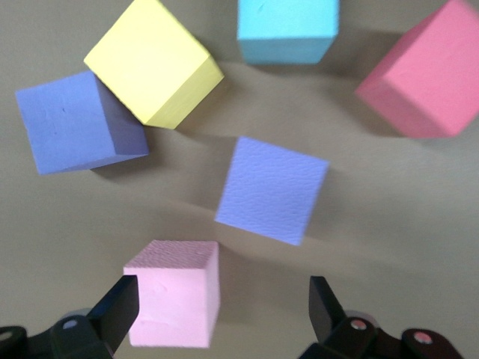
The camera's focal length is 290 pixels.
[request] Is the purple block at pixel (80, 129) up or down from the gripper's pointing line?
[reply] up
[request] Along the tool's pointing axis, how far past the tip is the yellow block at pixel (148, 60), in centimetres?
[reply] approximately 3.5 centimetres
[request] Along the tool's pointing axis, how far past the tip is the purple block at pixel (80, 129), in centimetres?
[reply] approximately 4.2 centimetres
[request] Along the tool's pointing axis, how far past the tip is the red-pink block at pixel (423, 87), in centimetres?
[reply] approximately 2.6 centimetres
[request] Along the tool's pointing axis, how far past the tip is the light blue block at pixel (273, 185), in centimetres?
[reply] approximately 3.3 centimetres
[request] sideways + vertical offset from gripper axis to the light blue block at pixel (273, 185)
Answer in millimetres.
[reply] 31 millimetres to the right and 58 millimetres up
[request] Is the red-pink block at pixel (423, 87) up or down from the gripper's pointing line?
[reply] up
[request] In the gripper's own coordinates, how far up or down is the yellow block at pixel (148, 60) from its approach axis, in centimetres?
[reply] 13.9 centimetres up
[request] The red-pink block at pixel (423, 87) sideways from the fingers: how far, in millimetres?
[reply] 123 millimetres to the right
